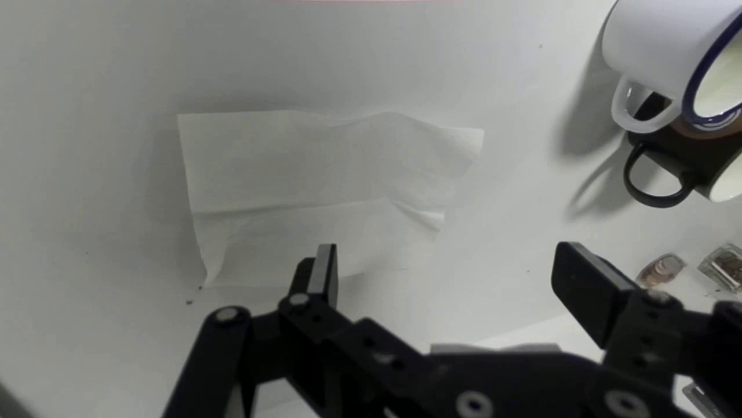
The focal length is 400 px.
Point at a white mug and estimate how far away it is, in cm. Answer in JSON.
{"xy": [670, 38], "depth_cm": 24.5}
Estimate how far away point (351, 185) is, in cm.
30.1
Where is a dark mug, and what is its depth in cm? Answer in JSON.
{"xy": [702, 161], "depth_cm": 32.7}
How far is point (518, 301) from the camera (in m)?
0.571
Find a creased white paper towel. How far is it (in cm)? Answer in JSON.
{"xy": [308, 180], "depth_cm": 28.3}
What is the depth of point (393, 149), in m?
0.293
